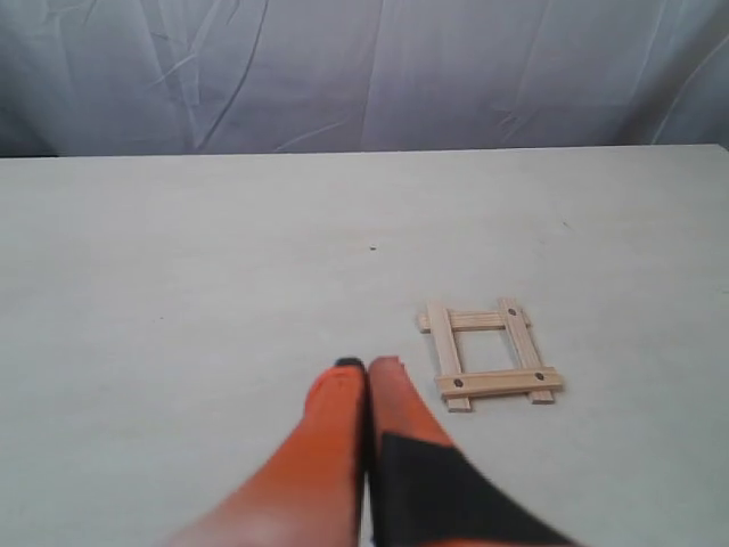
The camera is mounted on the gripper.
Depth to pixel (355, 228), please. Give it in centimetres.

62.6cm

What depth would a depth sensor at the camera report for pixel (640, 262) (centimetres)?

66.6cm

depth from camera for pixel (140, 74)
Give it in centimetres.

74.2cm

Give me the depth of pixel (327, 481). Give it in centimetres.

7.2cm

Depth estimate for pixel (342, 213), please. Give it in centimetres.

64.3cm

